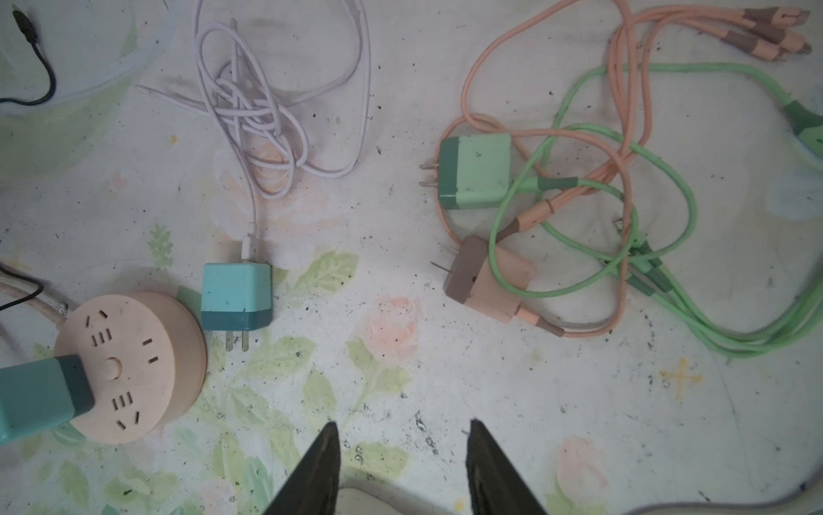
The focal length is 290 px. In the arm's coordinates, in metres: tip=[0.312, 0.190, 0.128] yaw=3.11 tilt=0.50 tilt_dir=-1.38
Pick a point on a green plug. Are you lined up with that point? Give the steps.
Green plug: pixel (476, 171)
Spot straight below the gripper: (424, 347)
Offset right in the image ~ 0.034 m
Offset up in the image ~ 0.109 m
Image right, in the arm's axes = (cos(yaw), sin(yaw)) = (cos(3.11), sin(3.11)) = (-1.000, 0.032)
Image up, in the arm's axes = (-sin(yaw), cos(yaw)) = (-0.032, -1.000)
Move = offset right * image right + offset up * image up = 0.034 * (-1.000, 0.032) + 0.109 * (-0.032, -1.000) = (-0.037, -0.108) m
Target = tip + move = (0.312, 0.190) + (-0.037, -0.108) = (0.275, 0.082) m
Distance to move = sqrt((-0.037)**2 + (-0.108)**2) = 0.114 m
Lined up (within 0.02 m)? 0.114 >= 0.02, so no
